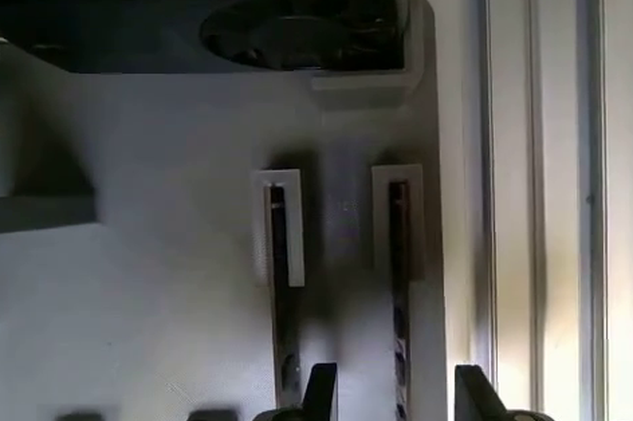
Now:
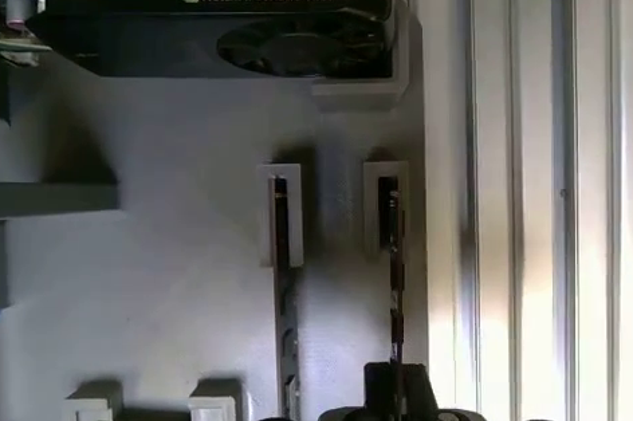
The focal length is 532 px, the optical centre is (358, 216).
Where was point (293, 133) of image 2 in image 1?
[290, 135]
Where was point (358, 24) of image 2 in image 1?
[365, 4]
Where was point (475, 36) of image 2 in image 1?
[492, 25]
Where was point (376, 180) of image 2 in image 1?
[386, 186]
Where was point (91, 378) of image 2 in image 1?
[69, 413]
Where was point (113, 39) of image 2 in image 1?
[76, 26]
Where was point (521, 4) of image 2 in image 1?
out of view
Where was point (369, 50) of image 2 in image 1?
[378, 35]
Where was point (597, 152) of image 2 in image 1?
[629, 151]
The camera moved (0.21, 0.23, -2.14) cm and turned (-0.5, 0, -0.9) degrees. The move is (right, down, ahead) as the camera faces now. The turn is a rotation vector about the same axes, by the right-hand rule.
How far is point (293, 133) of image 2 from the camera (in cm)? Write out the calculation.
Match in image 1: (290, 135)
Lens distortion: small
Without the rotation = (290, 135) rotated by (0.5, 0, 0.9) degrees = (291, 129)
Parallax in y = 129 - 133 = -4 px, too small to triangulate
Estimated depth ≈ 19.8 cm
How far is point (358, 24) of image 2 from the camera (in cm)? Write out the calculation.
Match in image 1: (365, 4)
Lens distortion: small
Without the rotation = (365, 4) rotated by (0.5, 0, 0.9) degrees = (368, -1)
Parallax in y = -1 - 24 = -25 px
Pixels from centre = -1 - 216 = -217 px
Depth = (focal length * move down - pixels from centre * move ahead) / parallax = (532 * 0.23 - (-217) * (-2.14)) / (-25) = (122.36 - 464.38) / (-25) = -342.02 / (-25) = 13.7 cm
